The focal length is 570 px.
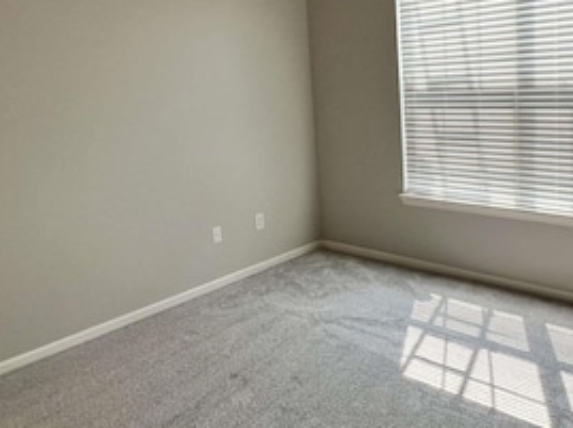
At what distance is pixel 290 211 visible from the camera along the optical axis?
14.5 feet

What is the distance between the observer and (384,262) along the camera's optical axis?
13.8 ft

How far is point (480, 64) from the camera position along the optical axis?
131 inches

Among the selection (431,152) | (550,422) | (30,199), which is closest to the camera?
(550,422)

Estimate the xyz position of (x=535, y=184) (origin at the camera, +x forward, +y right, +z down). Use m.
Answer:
(3.25, 1.52, -0.19)

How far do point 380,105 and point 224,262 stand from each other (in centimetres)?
155

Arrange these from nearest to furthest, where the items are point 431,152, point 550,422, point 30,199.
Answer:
point 550,422
point 30,199
point 431,152

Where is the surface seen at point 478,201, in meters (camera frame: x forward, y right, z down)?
(3.57, 1.26, -0.10)

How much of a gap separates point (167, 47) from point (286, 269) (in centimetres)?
176

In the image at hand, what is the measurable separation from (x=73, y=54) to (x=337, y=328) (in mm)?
2077

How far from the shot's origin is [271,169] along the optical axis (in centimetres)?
422

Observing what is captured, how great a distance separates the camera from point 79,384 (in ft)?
9.75

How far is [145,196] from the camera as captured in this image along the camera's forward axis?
3.59 meters

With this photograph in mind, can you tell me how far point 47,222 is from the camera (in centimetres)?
324

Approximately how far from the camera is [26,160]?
3.12 meters

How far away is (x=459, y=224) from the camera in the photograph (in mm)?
3698

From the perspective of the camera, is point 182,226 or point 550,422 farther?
point 182,226

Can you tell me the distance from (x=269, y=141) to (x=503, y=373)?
231cm

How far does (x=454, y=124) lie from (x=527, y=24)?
2.58 ft

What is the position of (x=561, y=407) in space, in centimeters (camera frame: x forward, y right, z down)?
(232, 115, 79)

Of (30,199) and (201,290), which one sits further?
(201,290)

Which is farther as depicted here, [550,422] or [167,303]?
[167,303]

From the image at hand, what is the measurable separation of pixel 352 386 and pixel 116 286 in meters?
1.60
